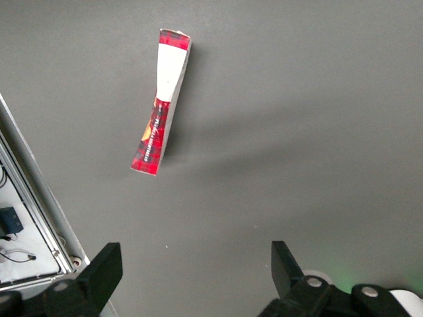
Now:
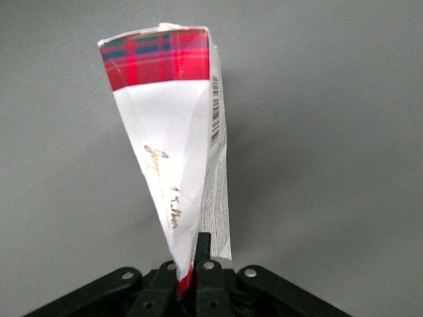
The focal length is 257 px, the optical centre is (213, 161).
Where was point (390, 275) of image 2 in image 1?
[287, 210]
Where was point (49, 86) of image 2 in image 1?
[116, 34]
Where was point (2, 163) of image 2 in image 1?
[75, 72]
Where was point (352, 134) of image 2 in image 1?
[282, 113]
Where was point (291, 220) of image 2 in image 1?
[234, 156]
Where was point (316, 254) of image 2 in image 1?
[245, 183]
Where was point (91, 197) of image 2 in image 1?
[120, 107]
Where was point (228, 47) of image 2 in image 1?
[222, 42]
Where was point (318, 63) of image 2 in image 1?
[271, 66]
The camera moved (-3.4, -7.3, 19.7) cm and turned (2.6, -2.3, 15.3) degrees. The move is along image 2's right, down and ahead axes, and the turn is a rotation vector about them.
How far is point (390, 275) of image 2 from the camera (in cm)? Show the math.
In image 1: (287, 210)
Lens distortion: small
Without the rotation = (287, 210) rotated by (-2.6, 2.3, -15.3) degrees = (311, 200)
Disparity in x = 311 − 390 = -79 px
Pixels from centre = 311 − 213 = 98 px
Depth = (focal length × move right − pixels from centre × move ahead) ÷ disparity = (257 × (-3.4) − 98 × 19.7) ÷ (-79) = (-873.8 − 1930.6) ÷ (-79) = -2804.4 ÷ (-79) = 35.5 cm
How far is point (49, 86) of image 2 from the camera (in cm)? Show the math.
In image 1: (116, 34)
Lens distortion: small
Without the rotation = (116, 34) rotated by (-2.6, 2.3, -15.3) degrees = (102, 77)
Disparity in x = 102 − 49 = 53 px
Pixels from centre = 102 − 213 = -111 px
Depth = (focal length × move right − pixels from centre × move ahead) ÷ disparity = (257 × (-3.4) − (-111) × 19.7) ÷ 53 = (-873.8 − (-2186.7)) ÷ 53 = 1312.9 ÷ 53 = 24.8 cm
